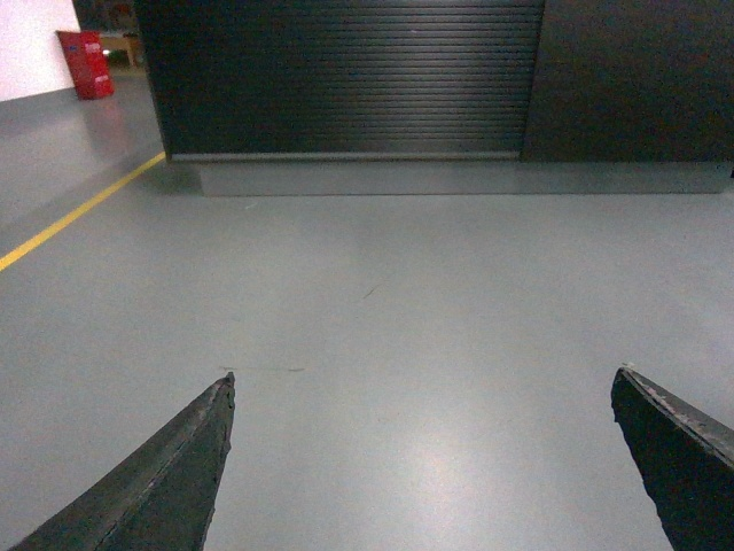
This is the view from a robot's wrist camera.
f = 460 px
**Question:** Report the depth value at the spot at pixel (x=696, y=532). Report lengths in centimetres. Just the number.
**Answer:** 7.5

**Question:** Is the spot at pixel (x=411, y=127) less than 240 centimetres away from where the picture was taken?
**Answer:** yes

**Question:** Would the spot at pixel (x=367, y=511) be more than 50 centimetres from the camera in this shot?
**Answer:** yes

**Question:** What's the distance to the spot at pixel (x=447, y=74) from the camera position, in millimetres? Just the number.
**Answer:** 1632

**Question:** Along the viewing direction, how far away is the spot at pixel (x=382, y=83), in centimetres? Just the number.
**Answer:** 167.6

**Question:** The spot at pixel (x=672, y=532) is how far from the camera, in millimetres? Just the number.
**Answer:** 80

